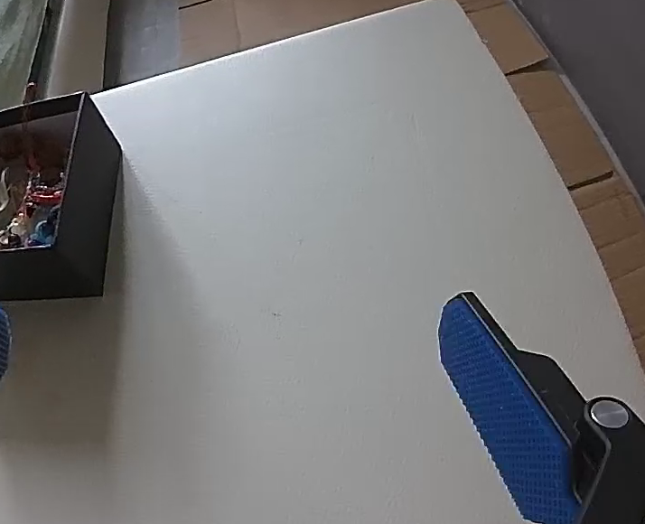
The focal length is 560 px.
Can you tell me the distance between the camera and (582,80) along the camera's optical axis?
84.5 cm

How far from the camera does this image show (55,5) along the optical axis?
77.9 cm

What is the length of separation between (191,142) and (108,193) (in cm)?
6.7

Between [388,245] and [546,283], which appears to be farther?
[388,245]

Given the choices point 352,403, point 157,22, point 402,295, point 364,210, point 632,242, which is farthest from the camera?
point 157,22

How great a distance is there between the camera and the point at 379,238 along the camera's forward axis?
309 mm

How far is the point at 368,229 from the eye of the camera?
31.3cm

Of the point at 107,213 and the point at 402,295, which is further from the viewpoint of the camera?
the point at 107,213

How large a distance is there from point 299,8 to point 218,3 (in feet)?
0.666

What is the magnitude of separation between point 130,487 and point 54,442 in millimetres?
54

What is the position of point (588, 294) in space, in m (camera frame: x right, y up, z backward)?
(0.140, -0.023, -0.270)

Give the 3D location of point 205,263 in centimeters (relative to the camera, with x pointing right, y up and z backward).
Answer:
(-6.7, -0.1, -31.8)

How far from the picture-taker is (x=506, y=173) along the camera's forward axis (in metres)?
0.311

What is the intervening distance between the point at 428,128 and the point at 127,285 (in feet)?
0.678

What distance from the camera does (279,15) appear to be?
3.571ft

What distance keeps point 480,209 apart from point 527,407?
23.3cm

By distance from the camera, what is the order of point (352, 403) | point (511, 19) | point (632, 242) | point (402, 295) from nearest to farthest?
point (352, 403), point (402, 295), point (632, 242), point (511, 19)

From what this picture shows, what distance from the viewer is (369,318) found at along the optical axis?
0.289 meters

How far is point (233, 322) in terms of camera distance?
0.299 m

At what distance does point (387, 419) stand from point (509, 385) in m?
0.181

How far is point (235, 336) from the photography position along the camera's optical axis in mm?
294

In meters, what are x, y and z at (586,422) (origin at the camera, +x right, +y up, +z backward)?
(0.041, -0.026, -0.077)

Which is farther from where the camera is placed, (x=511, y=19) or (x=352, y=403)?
(x=511, y=19)
